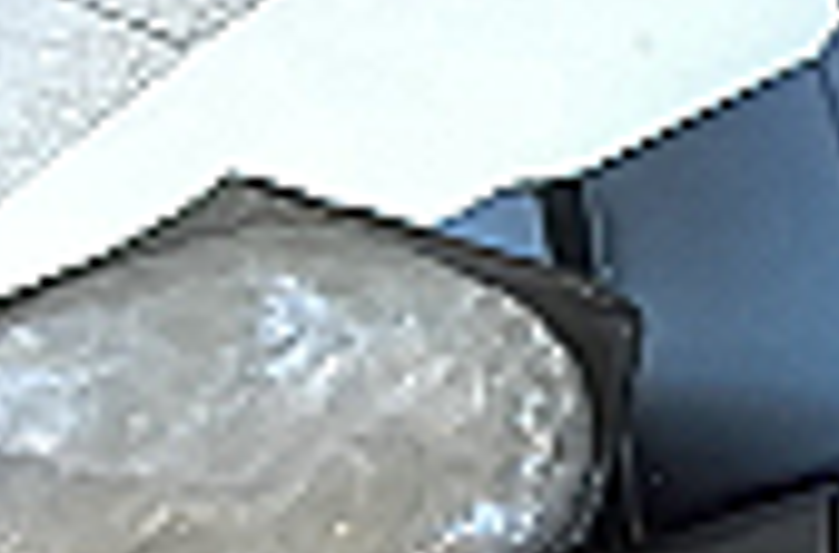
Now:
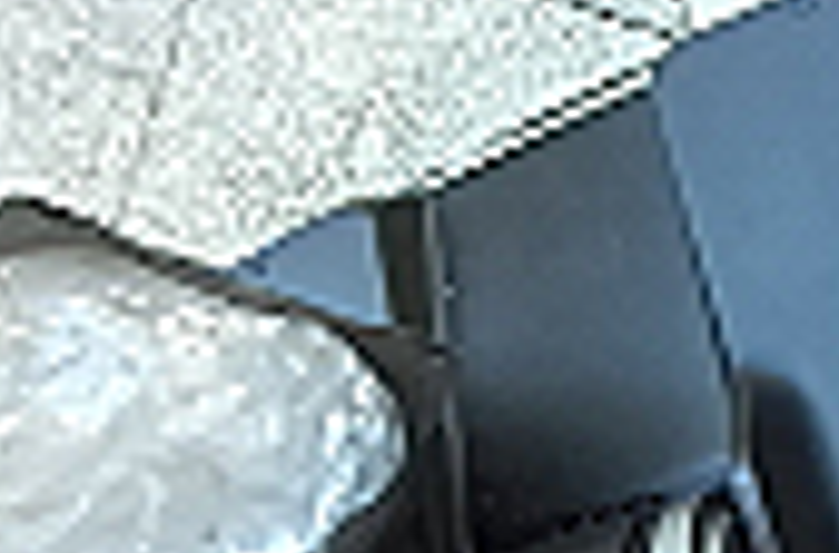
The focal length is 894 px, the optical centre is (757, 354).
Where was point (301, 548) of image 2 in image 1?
[504, 518]
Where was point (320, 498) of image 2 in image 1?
[520, 469]
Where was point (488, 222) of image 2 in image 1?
[646, 203]
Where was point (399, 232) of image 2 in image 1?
[562, 213]
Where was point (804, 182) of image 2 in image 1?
out of view
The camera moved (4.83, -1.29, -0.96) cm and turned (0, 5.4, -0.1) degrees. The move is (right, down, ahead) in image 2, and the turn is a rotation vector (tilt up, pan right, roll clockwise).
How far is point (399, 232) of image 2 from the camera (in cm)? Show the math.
Same point in image 1: (562, 213)
Lens distortion: small
With the camera's turn undone = (562, 213) rotated by (0, -5.4, 0.1) degrees = (472, 209)
Disparity in x = 472 - 399 = 73 px
Pixels from centre = 472 - 757 = -285 px
Depth = (focal length * move right - pixels from centre * move ahead) / disparity = (894 * 4.83 - (-285) * (-0.96)) / 73 = (4318.02 - 273.6) / 73 = 4044.42 / 73 = 55.4 cm
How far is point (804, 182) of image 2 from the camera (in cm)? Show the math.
Same point in image 1: out of view, so can't triangulate
Depth: about 44.1 cm
